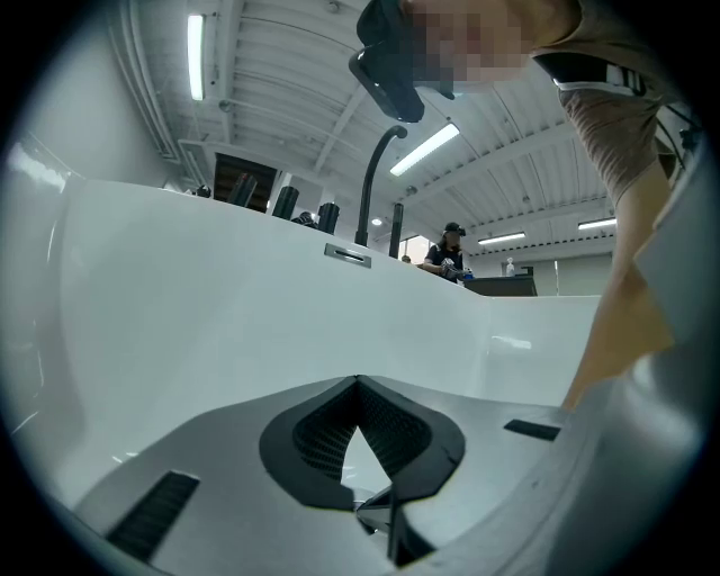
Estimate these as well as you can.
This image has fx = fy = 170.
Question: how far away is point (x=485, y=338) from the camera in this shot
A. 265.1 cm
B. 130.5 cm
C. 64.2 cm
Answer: C

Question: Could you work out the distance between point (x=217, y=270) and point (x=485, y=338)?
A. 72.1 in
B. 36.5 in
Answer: B

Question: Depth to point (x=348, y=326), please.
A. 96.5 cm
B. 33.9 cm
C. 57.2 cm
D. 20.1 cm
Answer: B

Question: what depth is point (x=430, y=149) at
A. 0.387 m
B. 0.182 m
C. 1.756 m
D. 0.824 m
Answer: C

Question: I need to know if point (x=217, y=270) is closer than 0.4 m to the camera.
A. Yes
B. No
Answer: A

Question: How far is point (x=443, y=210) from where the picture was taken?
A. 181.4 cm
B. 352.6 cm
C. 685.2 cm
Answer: B

